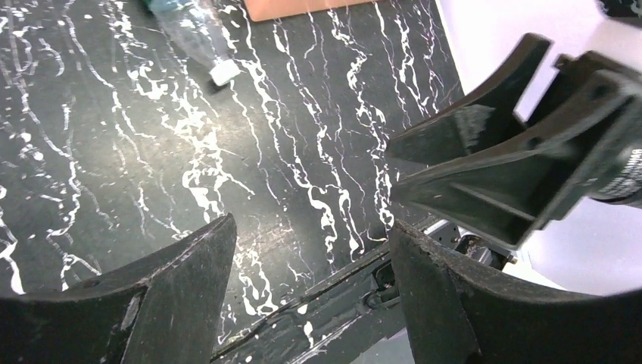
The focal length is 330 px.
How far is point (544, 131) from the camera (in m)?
0.160
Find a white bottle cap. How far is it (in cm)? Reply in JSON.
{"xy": [225, 71], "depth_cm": 38.5}
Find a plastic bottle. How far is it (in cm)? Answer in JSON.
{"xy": [188, 17], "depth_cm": 35.9}
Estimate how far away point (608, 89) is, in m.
0.142
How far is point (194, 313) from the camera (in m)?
0.103
